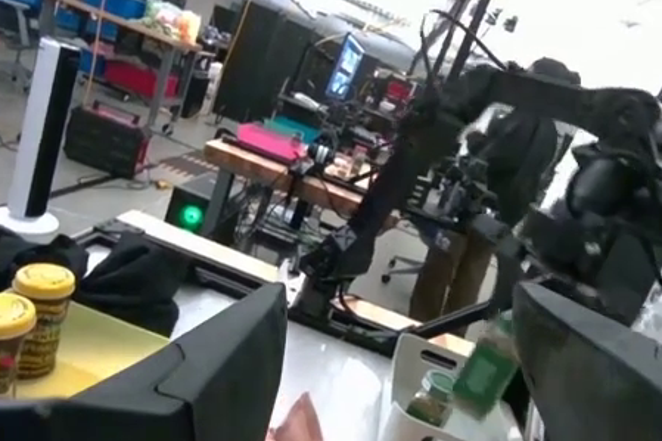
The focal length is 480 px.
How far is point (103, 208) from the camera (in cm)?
302.6
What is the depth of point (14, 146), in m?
3.309
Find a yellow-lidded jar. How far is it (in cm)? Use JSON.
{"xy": [44, 280], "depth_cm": 45.3}
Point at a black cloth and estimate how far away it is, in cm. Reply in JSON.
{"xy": [130, 285], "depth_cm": 61.1}
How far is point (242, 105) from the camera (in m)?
4.947
